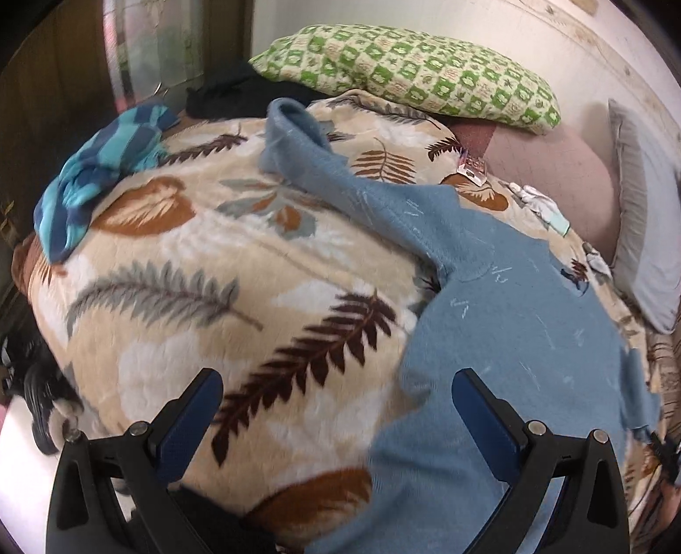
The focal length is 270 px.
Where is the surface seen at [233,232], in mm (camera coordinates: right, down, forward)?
(-118, -51, 281)

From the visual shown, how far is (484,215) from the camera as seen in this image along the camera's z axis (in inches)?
15.41

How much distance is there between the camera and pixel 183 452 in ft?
0.212

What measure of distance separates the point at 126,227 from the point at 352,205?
0.282 metres

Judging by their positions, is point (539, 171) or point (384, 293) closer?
point (384, 293)

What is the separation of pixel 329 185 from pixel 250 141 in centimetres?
21.8

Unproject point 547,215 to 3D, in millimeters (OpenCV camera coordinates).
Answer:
(462, -145, 463)

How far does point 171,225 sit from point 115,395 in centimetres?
19.9

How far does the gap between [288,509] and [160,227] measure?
0.322m

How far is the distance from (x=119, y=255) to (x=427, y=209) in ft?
1.300

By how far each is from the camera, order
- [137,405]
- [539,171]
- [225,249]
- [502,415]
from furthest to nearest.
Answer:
[539,171] > [225,249] > [137,405] > [502,415]

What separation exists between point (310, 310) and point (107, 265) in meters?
0.248

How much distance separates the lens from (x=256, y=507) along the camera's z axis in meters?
0.149

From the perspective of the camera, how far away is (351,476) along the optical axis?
17.4 centimetres

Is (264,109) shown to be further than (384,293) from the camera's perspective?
Yes

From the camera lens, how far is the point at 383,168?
411 mm

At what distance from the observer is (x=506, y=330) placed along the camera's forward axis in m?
0.278

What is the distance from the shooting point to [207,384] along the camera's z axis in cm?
9.3

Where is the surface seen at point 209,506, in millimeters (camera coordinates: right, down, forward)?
(-108, 187, 141)

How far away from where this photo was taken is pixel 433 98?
1.412 ft

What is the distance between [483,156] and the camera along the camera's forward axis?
517mm

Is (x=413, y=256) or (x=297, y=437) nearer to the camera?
(x=297, y=437)

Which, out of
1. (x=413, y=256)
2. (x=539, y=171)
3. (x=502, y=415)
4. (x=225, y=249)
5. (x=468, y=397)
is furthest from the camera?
(x=539, y=171)
